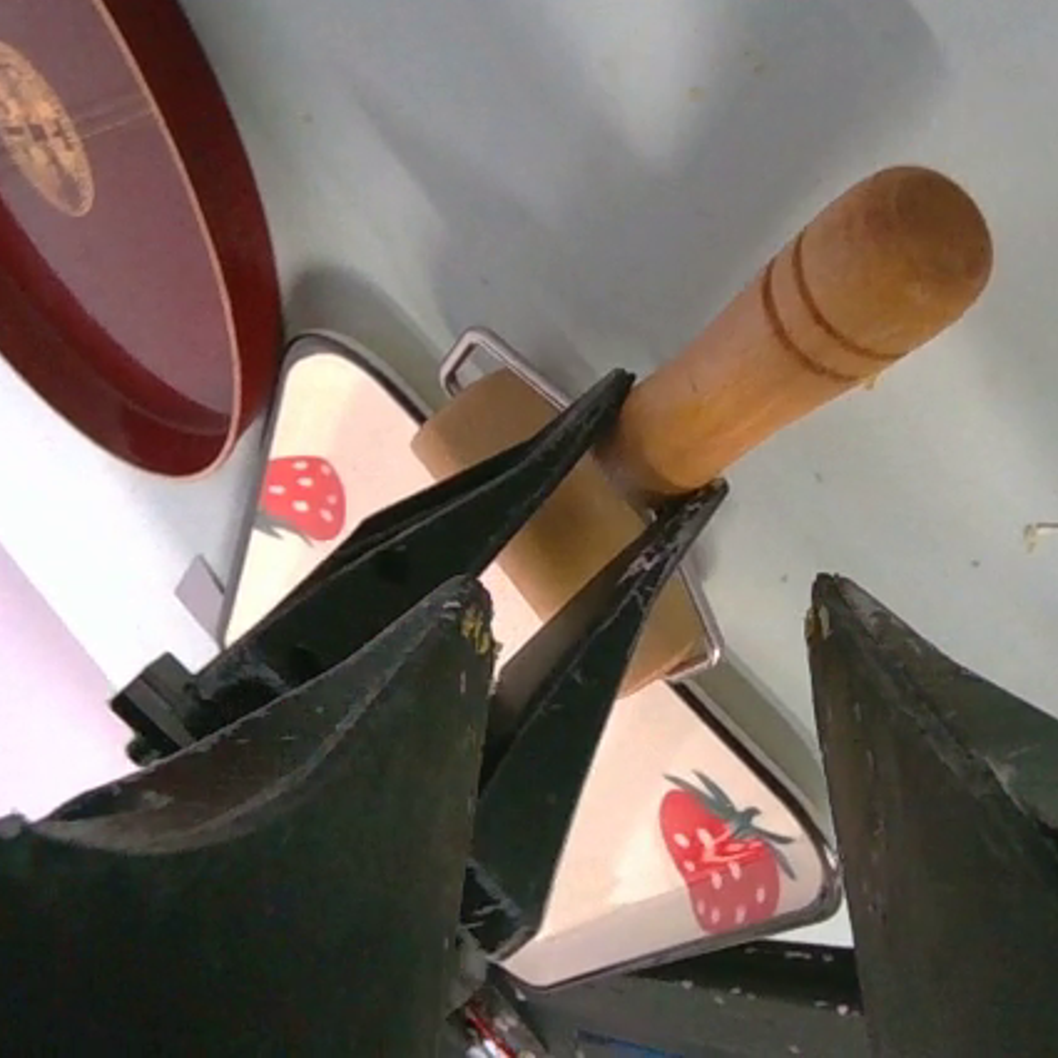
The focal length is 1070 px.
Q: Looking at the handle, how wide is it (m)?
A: 0.026
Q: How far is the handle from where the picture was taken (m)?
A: 0.183
